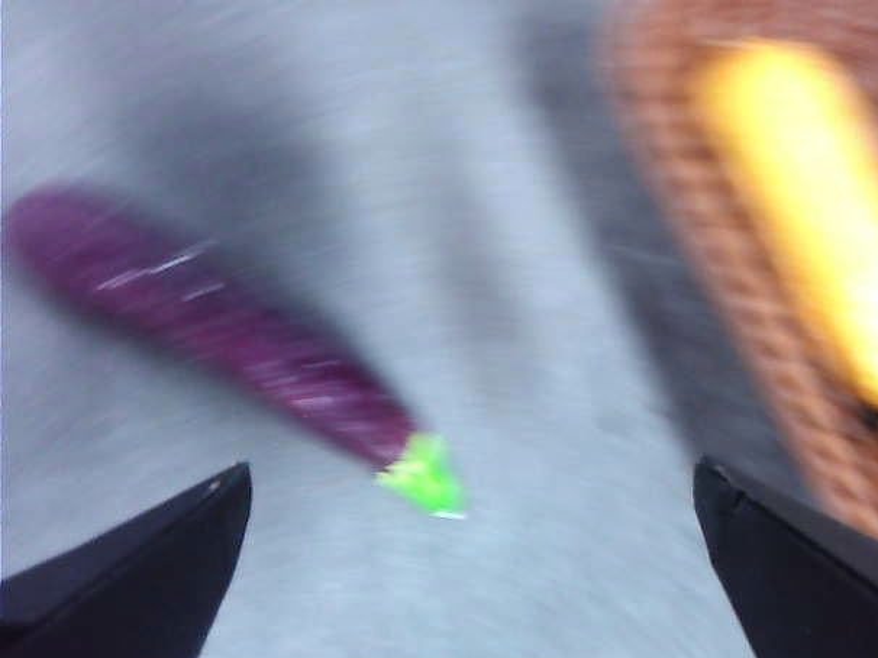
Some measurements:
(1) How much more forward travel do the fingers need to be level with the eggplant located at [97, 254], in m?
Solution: 0.083 m.
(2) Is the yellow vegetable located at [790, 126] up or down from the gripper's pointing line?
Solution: Up.
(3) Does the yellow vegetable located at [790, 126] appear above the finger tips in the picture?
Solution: Yes.
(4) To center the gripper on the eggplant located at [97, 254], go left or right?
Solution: Left.
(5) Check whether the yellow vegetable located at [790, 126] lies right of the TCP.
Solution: Yes.
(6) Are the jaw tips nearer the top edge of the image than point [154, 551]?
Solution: Yes.
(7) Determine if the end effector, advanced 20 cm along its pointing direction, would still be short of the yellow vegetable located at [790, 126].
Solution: No.
